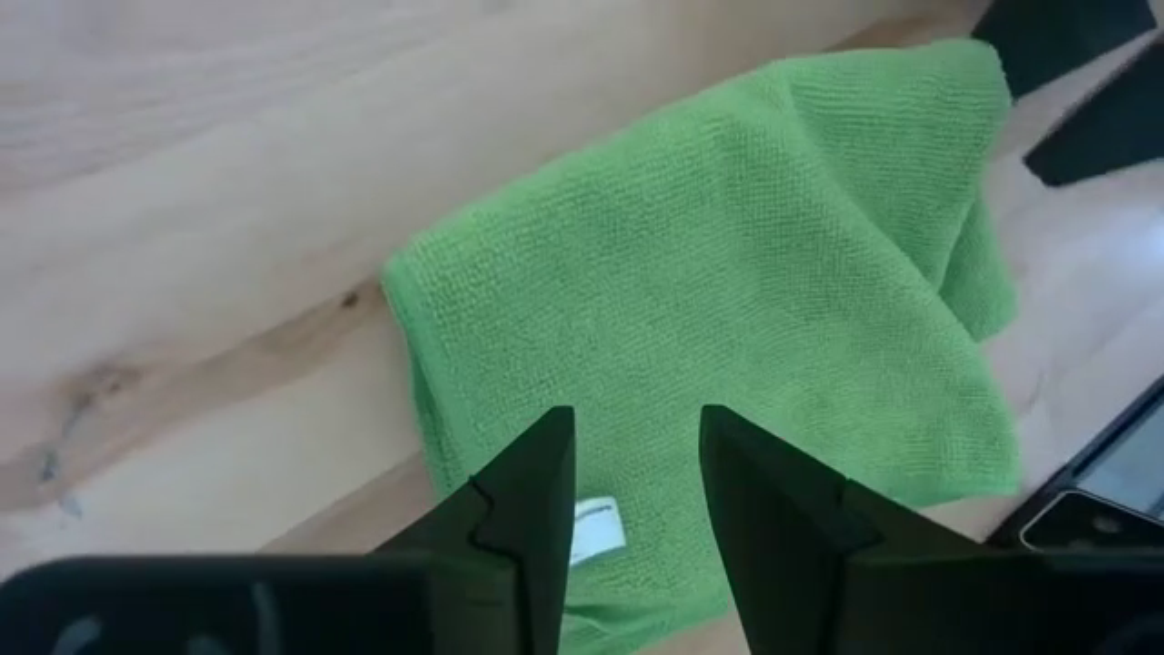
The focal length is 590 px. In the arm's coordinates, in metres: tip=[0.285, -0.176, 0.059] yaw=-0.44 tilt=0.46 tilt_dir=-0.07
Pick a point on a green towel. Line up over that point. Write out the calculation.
Green towel: pixel (741, 262)
Spot straight below the gripper: (543, 373)
Gap right in the image ≈ 0.060 m
Gap up in the image ≈ 0.027 m
Image right, in the arm's axes = (cos(yaw), sin(yaw)) = (cos(-0.44), sin(-0.44)) = (0.905, -0.426)
Image up, in the arm's axes = (-sin(yaw), cos(yaw)) = (0.426, 0.905)
Move = gap right × image right + gap up × image up = 0.060 × (0.905, -0.426) + 0.027 × (0.426, 0.905) = (0.066, -0.001) m
Goal = tip + move = (0.285, -0.176) + (0.066, -0.001) = (0.351, -0.177) m
Distance to move = √(0.066² + (-0.001)²) = 0.066 m
Lined up to begin with (within 0.02 m)? 0.066 ≥ 0.02, so no
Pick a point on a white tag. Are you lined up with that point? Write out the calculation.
White tag: pixel (601, 537)
Spot straight below the gripper: (543, 373)
Gap right in the image ≈ 0.015 m
Gap up in the image ≈ -0.048 m
Image right, in the arm's axes = (cos(yaw), sin(yaw)) = (cos(-0.44), sin(-0.44)) = (0.905, -0.426)
Image up, in the arm's axes = (-sin(yaw), cos(yaw)) = (0.426, 0.905)
Move = gap right × image right + gap up × image up = 0.015 × (0.905, -0.426) + (-0.048) × (0.426, 0.905) = (-0.007, -0.050) m
Goal = tip + move = (0.285, -0.176) + (-0.007, -0.050) = (0.278, -0.226) m
Distance to move = √((-0.007)² + (-0.050)²) = 0.050 m
Lined up (within 0.02 m)? 0.050 ≥ 0.02, so no
